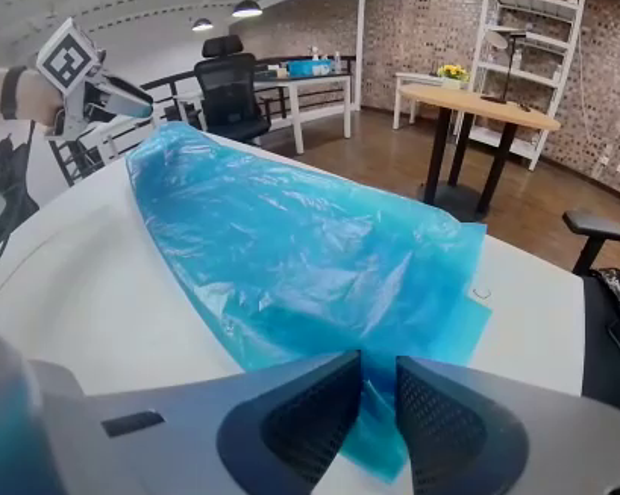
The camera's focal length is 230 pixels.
Looking through the camera, the spot at pixel (541, 71) is about 4.4 feet away.
The distance from the camera to the spot at pixel (572, 330) comes out to 0.3 feet.
Of the spot at pixel (541, 235) and the spot at pixel (452, 50), the camera is closer to the spot at pixel (541, 235).
In this image, the depth of the spot at pixel (566, 374) is roughly 0.2 feet.
Measured from the camera, the spot at pixel (569, 143) is 4.8 feet away.
The actual distance between the spot at pixel (449, 41) and the spot at pixel (566, 374) is close to 12.6 feet.
